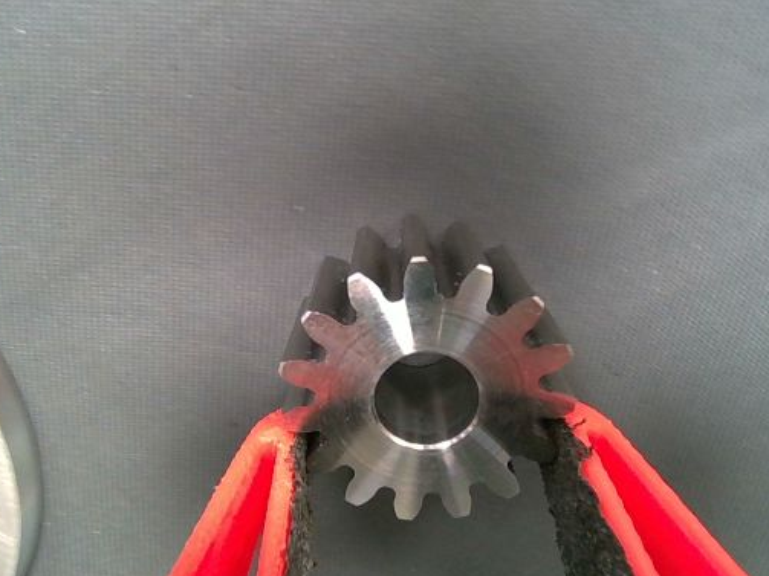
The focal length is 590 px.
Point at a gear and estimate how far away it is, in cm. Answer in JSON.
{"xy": [424, 379], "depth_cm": 9.4}
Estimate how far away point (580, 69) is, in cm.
9.0
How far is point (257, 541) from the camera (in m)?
0.078
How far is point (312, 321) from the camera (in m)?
0.080
